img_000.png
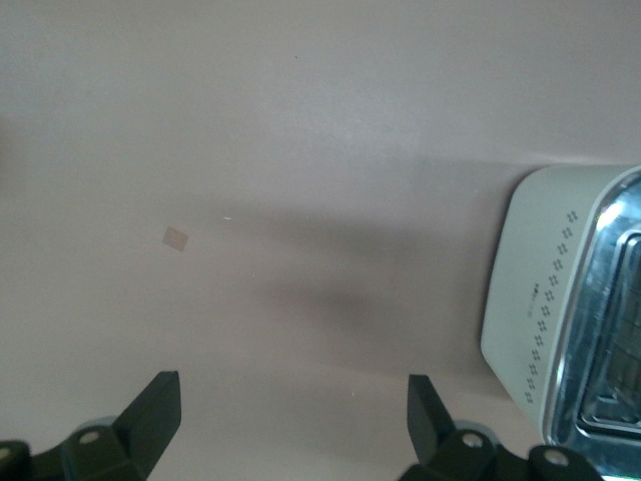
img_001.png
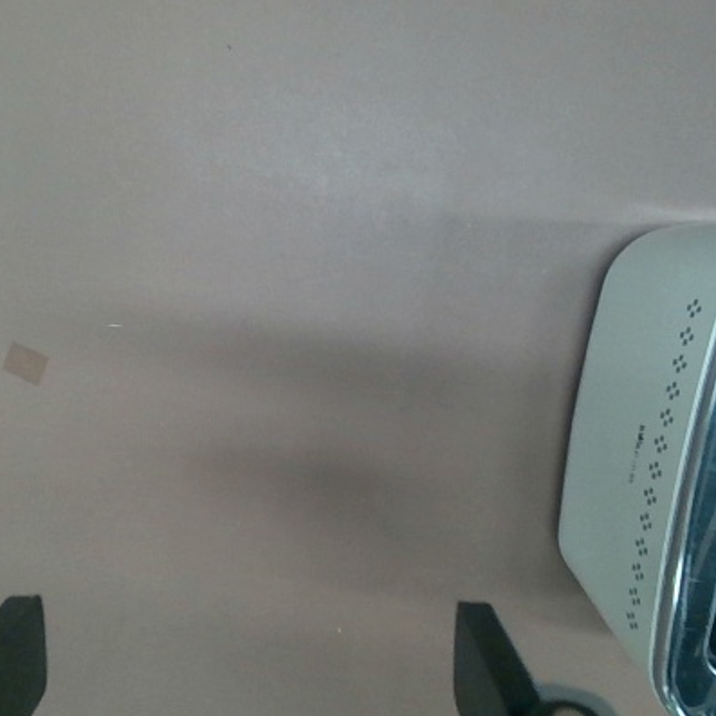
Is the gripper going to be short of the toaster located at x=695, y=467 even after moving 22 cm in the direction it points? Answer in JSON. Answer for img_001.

{"estimate": false}

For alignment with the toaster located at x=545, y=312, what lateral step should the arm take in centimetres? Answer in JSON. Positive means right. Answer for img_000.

{"right_cm": 19.7}

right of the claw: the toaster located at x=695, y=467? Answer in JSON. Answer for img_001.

{"estimate": true}

